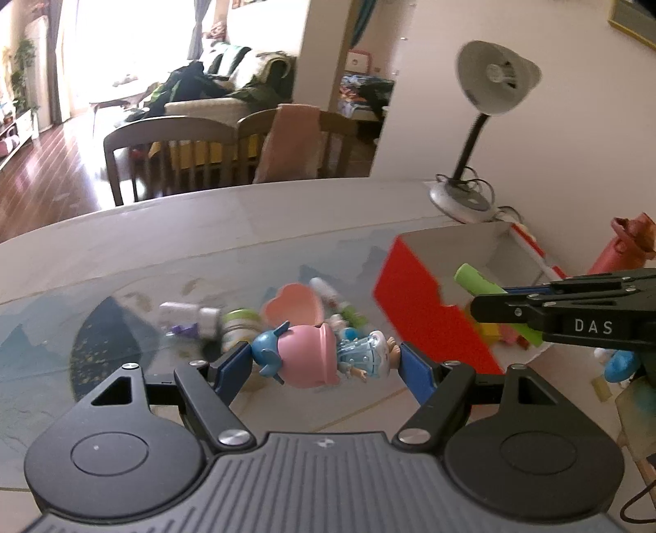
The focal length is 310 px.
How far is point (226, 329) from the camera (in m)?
0.30
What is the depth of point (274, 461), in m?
0.05
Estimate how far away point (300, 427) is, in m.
0.28
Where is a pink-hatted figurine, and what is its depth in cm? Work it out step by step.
Location: (299, 356)
Edge pixels: (252, 354), (400, 357)
Size in pixels = sqrt((400 - 252)**2 + (357 - 354)**2) = 148 px
Actual size ~ 6.7 cm
Distance from the camera = focal length * actual size / size in pixels = 310 * 6.7 / 148 = 14.0 cm
